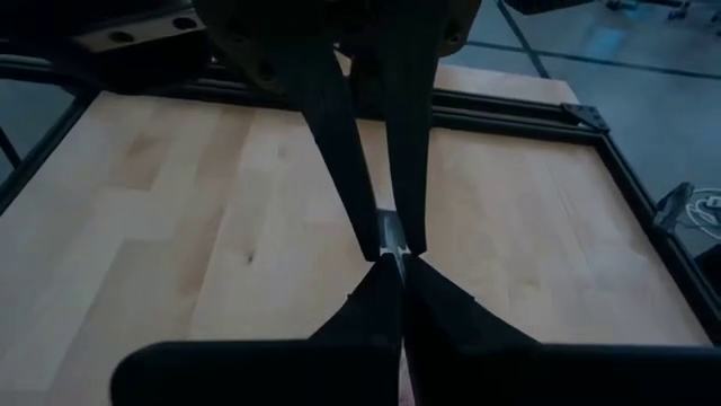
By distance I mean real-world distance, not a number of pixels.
[INFO] distance from the spot at pixel (501, 103) to the spot at pixel (56, 81): 0.623 metres
[INFO] more remote of the spot at pixel (97, 24) and the spot at pixel (608, 120): The spot at pixel (608, 120)
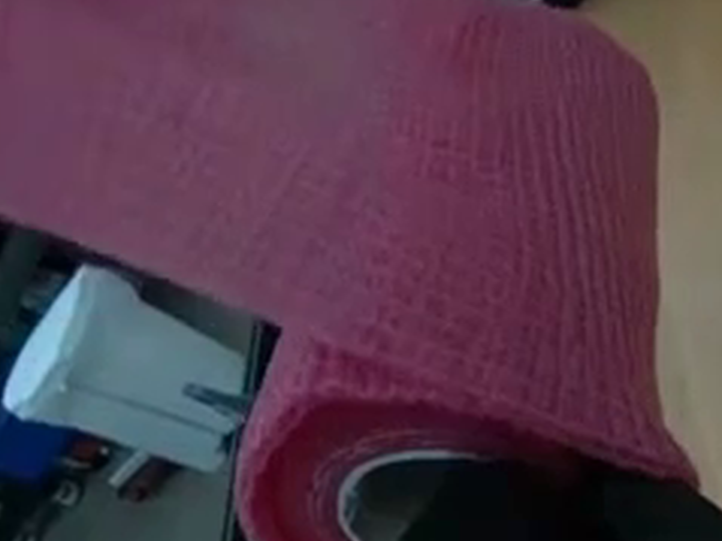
[INFO] distance from the bandage @ (309, 200) to the spot at pixel (457, 182): 0.016 metres
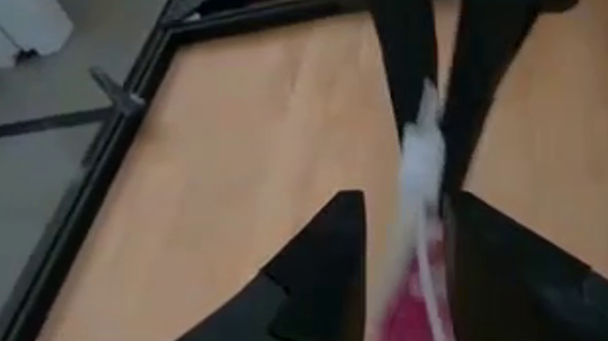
[INFO] distance from the spot at pixel (55, 100) to the spot at pixel (463, 34): 2.362 metres
